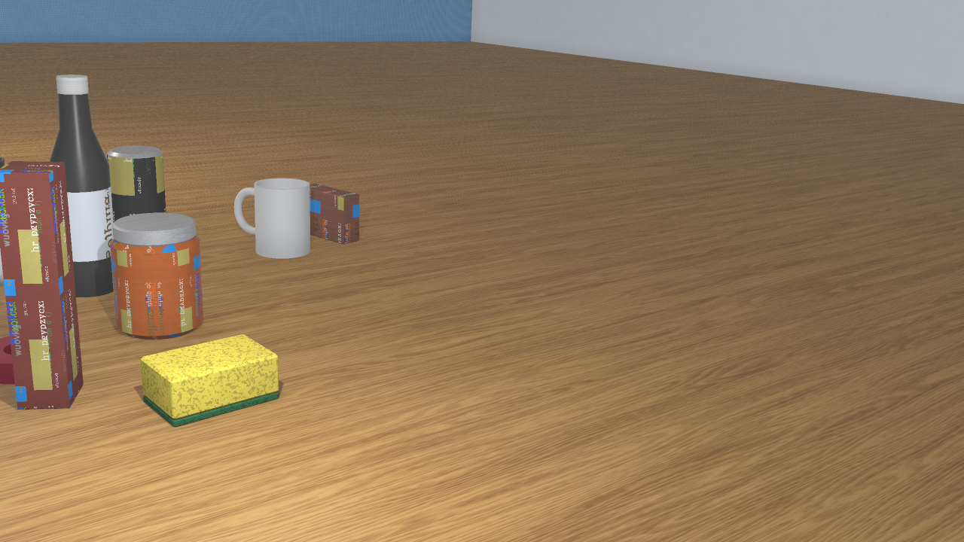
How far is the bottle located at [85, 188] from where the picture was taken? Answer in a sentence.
Seen from the camera, the bottle located at [85, 188] lies at a depth of 99.1 cm.

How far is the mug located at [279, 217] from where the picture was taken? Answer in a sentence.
Seen from the camera, the mug located at [279, 217] lies at a depth of 117.7 cm.

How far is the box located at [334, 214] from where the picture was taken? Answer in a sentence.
Seen from the camera, the box located at [334, 214] lies at a depth of 126.5 cm.

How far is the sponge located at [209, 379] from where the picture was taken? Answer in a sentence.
Seen from the camera, the sponge located at [209, 379] lies at a depth of 75.3 cm.

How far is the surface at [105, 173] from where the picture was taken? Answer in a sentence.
Seen from the camera, the surface at [105, 173] lies at a depth of 100.8 cm.

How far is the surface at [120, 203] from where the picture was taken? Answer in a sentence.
Seen from the camera, the surface at [120, 203] lies at a depth of 118.2 cm.

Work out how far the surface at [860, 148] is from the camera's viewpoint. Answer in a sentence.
The surface at [860, 148] appears at a camera distance of 227.0 cm.

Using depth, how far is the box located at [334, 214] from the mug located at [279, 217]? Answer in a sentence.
Measured in 3D, the distance from the box located at [334, 214] to the mug located at [279, 217] is 10.5 cm.

